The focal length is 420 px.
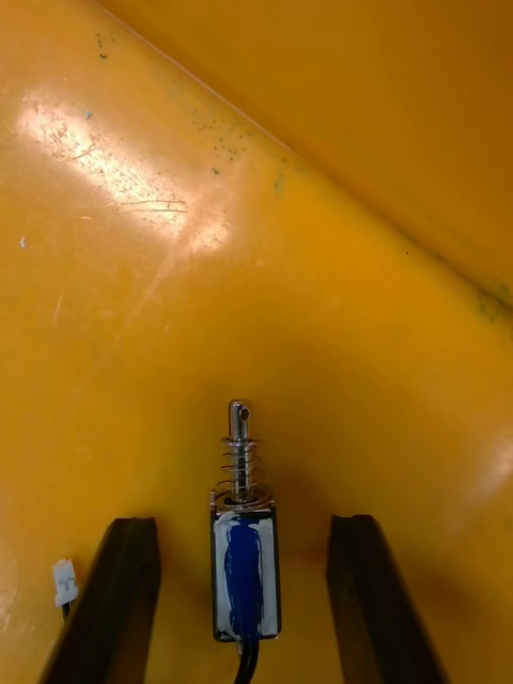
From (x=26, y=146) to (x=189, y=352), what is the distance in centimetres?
6.3

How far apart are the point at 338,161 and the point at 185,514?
9.4cm

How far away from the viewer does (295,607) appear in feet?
0.354

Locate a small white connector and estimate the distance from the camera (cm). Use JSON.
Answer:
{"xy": [66, 583], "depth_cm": 10.3}

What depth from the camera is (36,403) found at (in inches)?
4.01

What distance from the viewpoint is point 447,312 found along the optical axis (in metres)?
0.109

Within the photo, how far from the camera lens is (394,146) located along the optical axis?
0.085 metres

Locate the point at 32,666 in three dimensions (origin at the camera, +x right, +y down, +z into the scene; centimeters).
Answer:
(-5.3, 8.3, 10.3)

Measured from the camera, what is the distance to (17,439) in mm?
102

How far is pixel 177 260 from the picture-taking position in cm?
10.4

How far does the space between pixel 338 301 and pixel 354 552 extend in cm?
5.7

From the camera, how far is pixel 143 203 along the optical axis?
0.336 ft

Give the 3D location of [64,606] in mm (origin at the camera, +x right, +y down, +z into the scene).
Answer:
(-45, 68, 102)

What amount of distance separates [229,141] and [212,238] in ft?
0.081

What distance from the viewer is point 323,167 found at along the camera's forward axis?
0.104 metres
